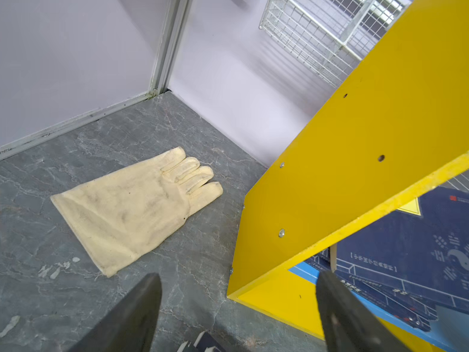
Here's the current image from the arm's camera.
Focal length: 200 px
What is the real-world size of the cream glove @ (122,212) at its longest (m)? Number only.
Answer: 0.229
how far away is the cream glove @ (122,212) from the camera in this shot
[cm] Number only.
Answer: 30.2
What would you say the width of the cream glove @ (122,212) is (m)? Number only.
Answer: 0.135
